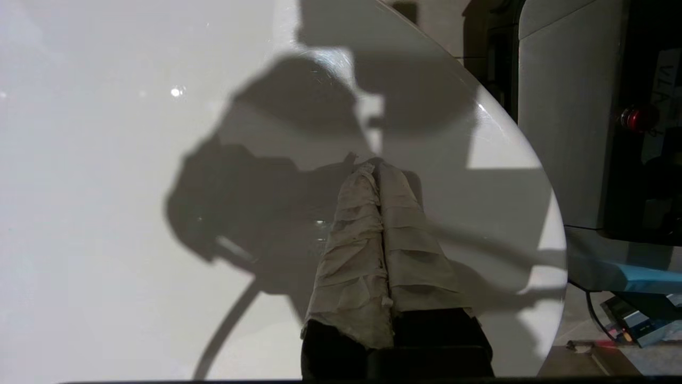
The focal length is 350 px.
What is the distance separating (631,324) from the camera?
27.82 inches

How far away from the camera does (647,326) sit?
0.703 m

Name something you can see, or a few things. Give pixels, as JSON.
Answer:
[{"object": "lid", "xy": [106, 160]}]

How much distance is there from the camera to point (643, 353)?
2.505ft
